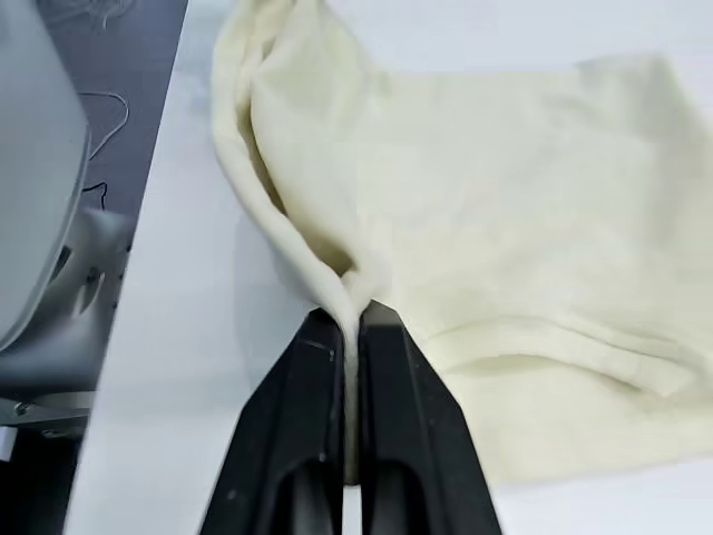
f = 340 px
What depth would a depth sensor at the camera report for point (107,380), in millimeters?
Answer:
approximately 151 mm
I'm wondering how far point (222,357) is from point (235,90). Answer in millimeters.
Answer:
approximately 109 mm
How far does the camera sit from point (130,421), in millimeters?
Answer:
approximately 143 mm
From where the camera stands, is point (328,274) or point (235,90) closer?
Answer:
point (328,274)
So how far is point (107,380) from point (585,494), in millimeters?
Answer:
approximately 201 mm
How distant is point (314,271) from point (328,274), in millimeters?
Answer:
approximately 3 mm
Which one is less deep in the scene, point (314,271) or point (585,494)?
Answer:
point (314,271)
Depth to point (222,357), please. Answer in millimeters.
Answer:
approximately 155 mm
